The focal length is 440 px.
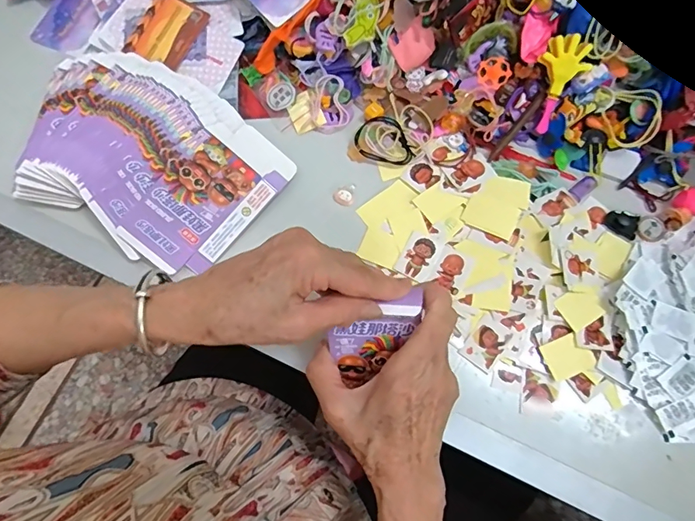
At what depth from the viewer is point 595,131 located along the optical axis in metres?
0.41

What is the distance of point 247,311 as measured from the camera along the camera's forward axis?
0.792ft

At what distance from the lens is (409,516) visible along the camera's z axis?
288mm

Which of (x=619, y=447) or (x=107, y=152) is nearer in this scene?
(x=619, y=447)

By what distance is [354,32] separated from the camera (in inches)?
16.53

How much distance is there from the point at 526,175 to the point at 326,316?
10.07 inches

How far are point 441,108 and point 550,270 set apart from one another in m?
0.18

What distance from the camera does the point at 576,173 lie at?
41.6 cm

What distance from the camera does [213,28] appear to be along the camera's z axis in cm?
46.1

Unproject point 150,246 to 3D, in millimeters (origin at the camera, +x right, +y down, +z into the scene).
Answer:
(-173, -12, 390)

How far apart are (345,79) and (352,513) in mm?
405

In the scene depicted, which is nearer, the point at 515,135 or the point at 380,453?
the point at 380,453

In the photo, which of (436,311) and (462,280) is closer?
(436,311)

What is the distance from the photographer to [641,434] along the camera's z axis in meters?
0.35

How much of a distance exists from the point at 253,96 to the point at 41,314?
11.49 inches

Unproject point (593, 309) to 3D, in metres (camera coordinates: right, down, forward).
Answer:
(0.204, 0.040, 0.367)

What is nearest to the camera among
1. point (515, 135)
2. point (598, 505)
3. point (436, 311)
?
point (436, 311)

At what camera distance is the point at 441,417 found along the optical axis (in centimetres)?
30.6

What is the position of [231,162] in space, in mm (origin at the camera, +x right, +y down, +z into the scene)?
(-105, -89, 402)

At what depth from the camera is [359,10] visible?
1.371ft

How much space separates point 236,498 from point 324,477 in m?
0.12

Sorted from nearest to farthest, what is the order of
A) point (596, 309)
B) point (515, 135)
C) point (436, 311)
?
point (436, 311), point (596, 309), point (515, 135)

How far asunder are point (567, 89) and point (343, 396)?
0.34 metres
